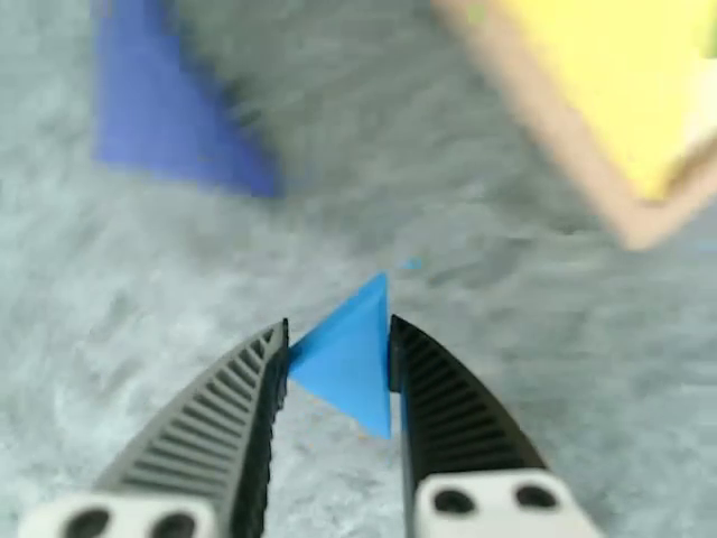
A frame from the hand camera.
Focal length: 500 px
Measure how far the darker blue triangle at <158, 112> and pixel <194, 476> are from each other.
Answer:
87 millimetres
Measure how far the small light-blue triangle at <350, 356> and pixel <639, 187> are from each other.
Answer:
92 millimetres
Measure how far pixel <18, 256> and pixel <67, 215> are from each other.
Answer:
21 millimetres
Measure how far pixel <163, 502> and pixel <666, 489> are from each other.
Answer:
210 millimetres
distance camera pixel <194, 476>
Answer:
81 millimetres
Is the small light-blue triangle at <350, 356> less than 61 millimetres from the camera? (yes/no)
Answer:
no
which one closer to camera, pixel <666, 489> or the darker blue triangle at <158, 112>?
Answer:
the darker blue triangle at <158, 112>
